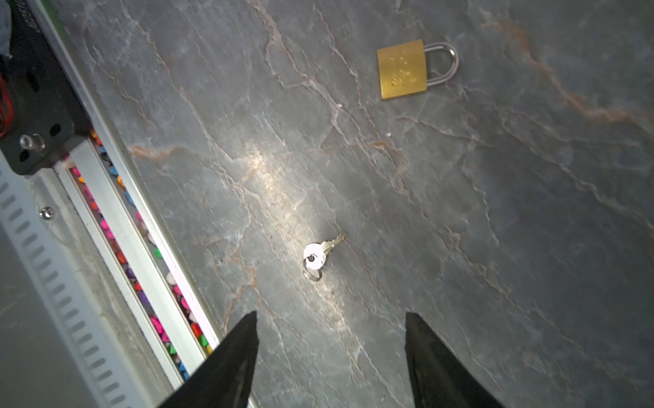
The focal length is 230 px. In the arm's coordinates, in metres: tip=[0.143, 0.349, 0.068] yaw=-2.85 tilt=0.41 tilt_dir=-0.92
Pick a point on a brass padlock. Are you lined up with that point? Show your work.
Brass padlock: at (403, 61)
Going straight down, the gripper lands at: (341, 270)
Error right in the image ≈ 0.034 m
Error up in the image ≈ 0.115 m
Image right, in the arm's axes = (cos(yaw), sin(yaw)) = (cos(-2.85), sin(-2.85)) = (-0.958, -0.287)
Image up, in the arm's axes = (-sin(yaw), cos(yaw)) = (0.287, -0.958)
Move = error right · image right + error up · image up = 0.034 · (-0.958, -0.287) + 0.115 · (0.287, -0.958) = (0.000, -0.120) m
New position = tip + move = (0.143, 0.349) + (0.000, -0.120) = (0.143, 0.229) m
Distance to move = √(0.000² + (-0.120)²) = 0.120 m
Lined up (within 0.02 m)? 0.120 ≥ 0.02, so no
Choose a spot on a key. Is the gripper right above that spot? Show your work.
Key: at (316, 251)
Going straight down, the gripper lands at: (341, 270)
Error right in the image ≈ -0.016 m
Error up in the image ≈ 0.011 m
Image right, in the arm's axes = (cos(yaw), sin(yaw)) = (cos(-2.85), sin(-2.85)) = (-0.958, -0.287)
Image up, in the arm's axes = (-sin(yaw), cos(yaw)) = (0.287, -0.958)
Move = error right · image right + error up · image up = -0.016 · (-0.958, -0.287) + 0.011 · (0.287, -0.958) = (0.018, -0.006) m
New position = tip + move = (0.143, 0.349) + (0.018, -0.006) = (0.161, 0.343) m
Distance to move = √(0.018² + (-0.006)²) = 0.019 m
Lined up (within 0.02 m)? 0.019 < 0.02, so yes
